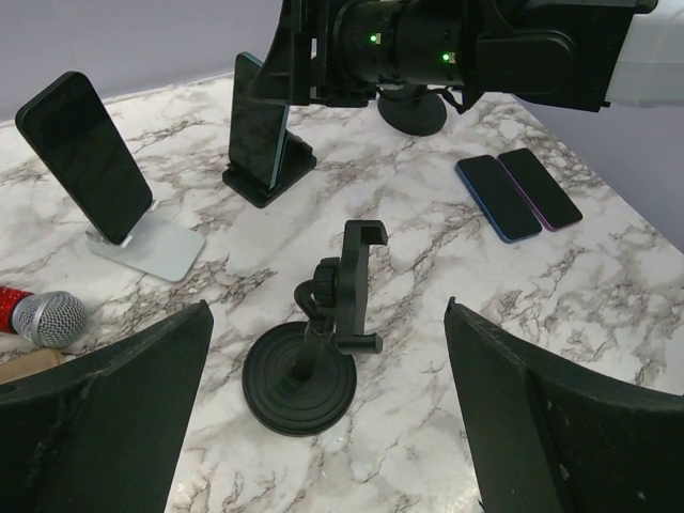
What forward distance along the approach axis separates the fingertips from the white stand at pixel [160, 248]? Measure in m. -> 0.220 m
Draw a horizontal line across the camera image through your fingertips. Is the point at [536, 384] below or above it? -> Below
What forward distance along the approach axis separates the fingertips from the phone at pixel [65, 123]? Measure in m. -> 0.210 m
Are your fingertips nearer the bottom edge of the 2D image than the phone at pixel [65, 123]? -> Yes
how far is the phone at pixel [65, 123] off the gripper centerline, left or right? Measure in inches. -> Left by 8.4 in
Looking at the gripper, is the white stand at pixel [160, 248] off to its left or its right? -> Left
